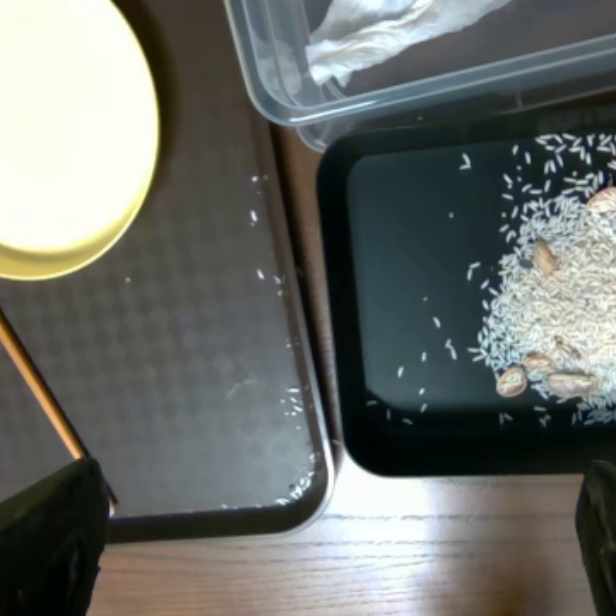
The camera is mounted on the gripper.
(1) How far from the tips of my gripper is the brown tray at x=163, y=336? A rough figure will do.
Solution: It measures 28 cm.
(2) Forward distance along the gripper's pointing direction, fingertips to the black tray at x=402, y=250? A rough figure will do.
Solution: Approximately 23 cm.
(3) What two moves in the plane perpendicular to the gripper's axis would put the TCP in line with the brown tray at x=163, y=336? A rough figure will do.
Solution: The alignment correction needed for the brown tray at x=163, y=336 in the end effector's frame is 11 cm to the left and 9 cm down.
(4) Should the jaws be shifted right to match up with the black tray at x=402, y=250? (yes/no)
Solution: yes
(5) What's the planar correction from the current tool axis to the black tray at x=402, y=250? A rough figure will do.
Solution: Go 4 cm to the right and 3 cm down.
